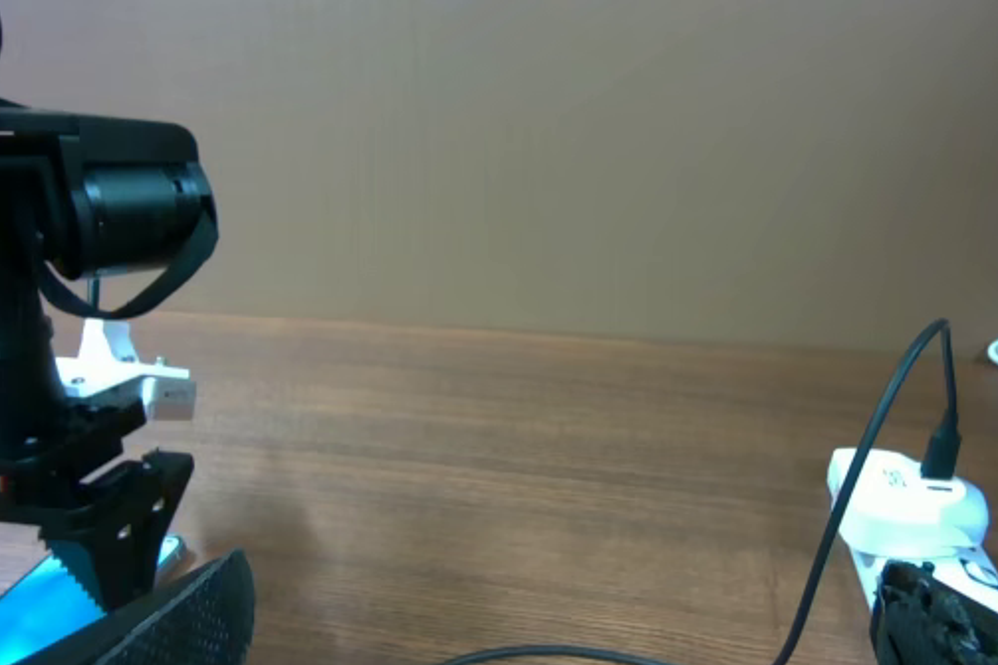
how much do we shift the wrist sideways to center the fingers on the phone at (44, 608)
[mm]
Left: 261 mm.
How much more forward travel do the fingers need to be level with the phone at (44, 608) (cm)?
16.3 cm.
